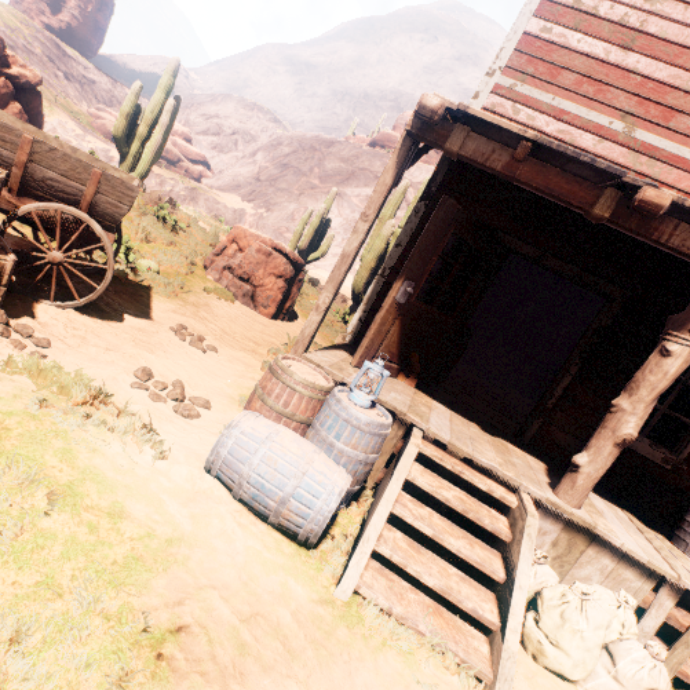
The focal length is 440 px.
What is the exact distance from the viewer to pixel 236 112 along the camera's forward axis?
202ft

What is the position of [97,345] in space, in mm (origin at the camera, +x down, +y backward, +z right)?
(1, -4446, -2614)

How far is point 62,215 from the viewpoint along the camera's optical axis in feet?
15.2

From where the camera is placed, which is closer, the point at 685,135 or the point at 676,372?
the point at 676,372

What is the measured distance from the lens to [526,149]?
3968 mm

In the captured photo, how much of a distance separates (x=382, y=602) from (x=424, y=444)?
1.69 meters

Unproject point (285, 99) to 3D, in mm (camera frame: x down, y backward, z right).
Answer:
(-44101, -78927, -10897)

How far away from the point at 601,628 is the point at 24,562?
409cm

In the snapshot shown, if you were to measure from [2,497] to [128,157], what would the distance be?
44.7ft

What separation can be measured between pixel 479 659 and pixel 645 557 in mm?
2152

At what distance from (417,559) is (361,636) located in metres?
0.83

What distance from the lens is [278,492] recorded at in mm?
3160

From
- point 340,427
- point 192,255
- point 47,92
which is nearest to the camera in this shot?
point 340,427

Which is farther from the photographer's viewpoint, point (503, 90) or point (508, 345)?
point (508, 345)

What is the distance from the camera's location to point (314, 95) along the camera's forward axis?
262ft

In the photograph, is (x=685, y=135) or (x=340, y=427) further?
(x=685, y=135)

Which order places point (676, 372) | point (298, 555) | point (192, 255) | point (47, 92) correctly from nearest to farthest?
point (298, 555) < point (676, 372) < point (192, 255) < point (47, 92)

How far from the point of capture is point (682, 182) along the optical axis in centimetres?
564

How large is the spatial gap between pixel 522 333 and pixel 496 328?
749 mm

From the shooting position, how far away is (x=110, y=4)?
174ft

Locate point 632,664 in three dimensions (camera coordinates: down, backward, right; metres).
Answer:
(2.47, -3.57, 2.21)

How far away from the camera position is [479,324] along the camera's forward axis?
13880mm

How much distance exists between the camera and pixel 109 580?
7.10 ft
